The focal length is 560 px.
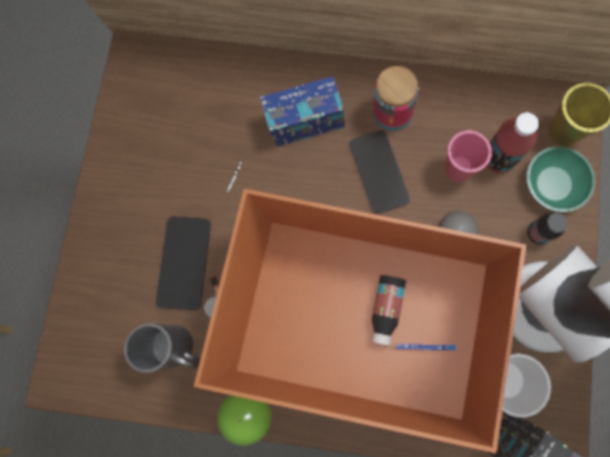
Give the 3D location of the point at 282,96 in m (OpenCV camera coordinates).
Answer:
(-0.036, -0.217, 0.921)

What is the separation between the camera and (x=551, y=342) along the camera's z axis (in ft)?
2.81

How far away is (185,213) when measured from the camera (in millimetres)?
991

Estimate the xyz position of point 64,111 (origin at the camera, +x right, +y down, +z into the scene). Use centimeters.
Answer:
(-86.1, -42.3, 208.9)

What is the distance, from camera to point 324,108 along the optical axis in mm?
910

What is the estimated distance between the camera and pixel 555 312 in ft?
2.33

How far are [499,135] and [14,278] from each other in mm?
1755

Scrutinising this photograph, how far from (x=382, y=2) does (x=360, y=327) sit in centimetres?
51.6

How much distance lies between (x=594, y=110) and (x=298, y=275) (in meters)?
0.57

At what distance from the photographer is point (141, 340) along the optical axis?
901 mm

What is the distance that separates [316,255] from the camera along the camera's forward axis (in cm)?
95.2

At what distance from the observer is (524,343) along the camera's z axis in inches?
33.96

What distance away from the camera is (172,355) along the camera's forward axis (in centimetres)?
85.6

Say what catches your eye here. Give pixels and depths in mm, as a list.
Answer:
- bottle [513,142]: 819 mm
- cup [584,111]: 909 mm
- mug [154,348]: 952 mm

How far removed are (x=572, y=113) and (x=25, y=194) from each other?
1.82 m
